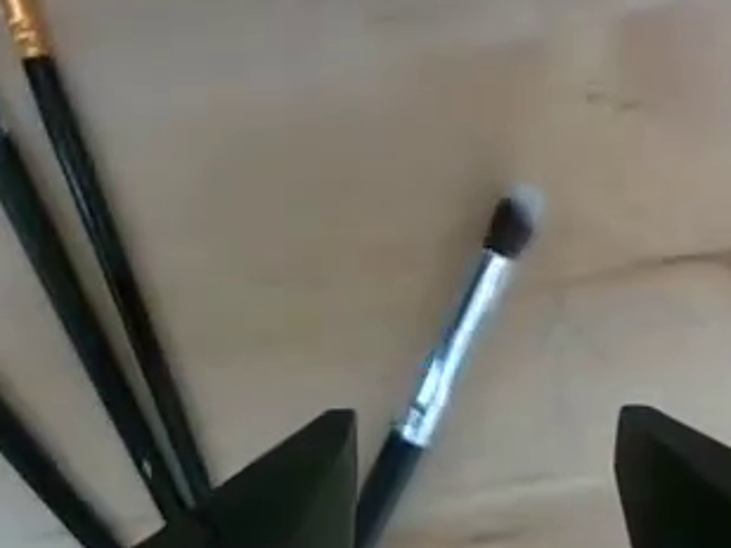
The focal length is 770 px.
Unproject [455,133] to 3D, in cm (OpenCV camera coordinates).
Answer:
(1.7, -2.5, 14.0)

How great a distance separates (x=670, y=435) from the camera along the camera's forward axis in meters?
0.089

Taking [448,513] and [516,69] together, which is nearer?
[516,69]

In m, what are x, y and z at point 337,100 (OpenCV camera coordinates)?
(-0.005, -0.031, 0.140)

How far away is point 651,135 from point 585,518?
8.1 cm

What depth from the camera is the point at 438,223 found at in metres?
0.145

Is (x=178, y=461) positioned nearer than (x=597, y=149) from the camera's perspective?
No

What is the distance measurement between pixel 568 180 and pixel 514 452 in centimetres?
5.7

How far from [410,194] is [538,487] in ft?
0.222

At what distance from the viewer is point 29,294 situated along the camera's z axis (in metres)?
0.157

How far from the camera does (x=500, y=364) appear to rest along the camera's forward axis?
0.496ft

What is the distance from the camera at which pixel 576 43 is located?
133mm

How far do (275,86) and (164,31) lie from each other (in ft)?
0.070

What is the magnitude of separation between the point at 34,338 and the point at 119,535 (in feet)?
0.155

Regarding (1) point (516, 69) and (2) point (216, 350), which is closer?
(1) point (516, 69)

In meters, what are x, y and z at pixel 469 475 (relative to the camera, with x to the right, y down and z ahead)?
(0.022, 0.043, 0.159)

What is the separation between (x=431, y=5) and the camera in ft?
0.440

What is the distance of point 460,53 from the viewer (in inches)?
5.34

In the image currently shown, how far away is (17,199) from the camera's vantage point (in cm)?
14.8

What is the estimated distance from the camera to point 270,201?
0.482 feet
